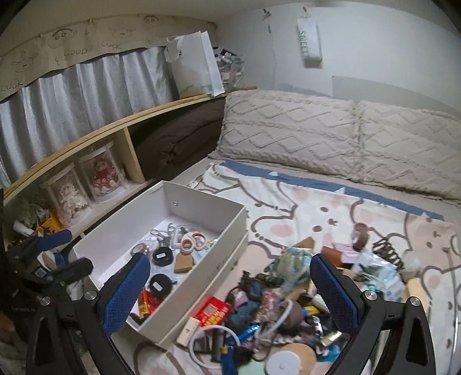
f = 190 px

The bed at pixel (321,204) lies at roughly 17.8 in from the camera.
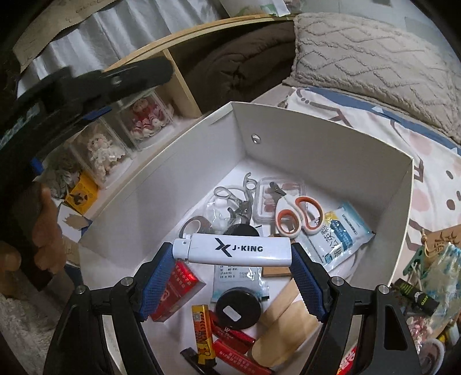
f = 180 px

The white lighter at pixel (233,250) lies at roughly 3.8 in from the camera.
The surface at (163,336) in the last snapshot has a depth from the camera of 6.0 in.
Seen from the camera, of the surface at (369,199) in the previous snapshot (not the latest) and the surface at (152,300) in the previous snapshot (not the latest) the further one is the surface at (369,199) in the previous snapshot (not the latest).
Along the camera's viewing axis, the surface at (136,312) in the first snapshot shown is 9.6 in out.
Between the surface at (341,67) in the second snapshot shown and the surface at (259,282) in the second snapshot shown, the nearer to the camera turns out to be the surface at (259,282) in the second snapshot shown.
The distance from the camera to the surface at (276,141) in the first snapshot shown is 30.9 in.
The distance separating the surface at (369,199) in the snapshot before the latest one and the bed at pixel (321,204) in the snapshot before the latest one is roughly 6.5 in.
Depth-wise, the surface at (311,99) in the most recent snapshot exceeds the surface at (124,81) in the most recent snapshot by 11.1 in.
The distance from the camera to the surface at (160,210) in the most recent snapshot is 8.9 in.
